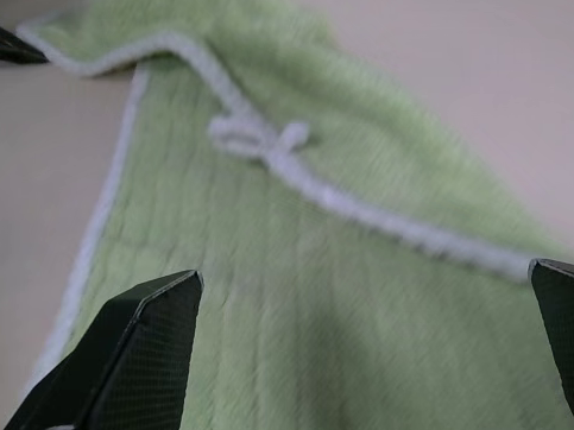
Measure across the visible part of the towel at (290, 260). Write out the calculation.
Actual size ≈ 18.1 cm
Opposite edges: (72, 272), (560, 247)
Size in the image = √((560 - 72)² + (272 - 247)²) = 489 px
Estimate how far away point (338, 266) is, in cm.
16.8
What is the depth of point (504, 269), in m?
0.159
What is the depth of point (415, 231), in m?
0.173
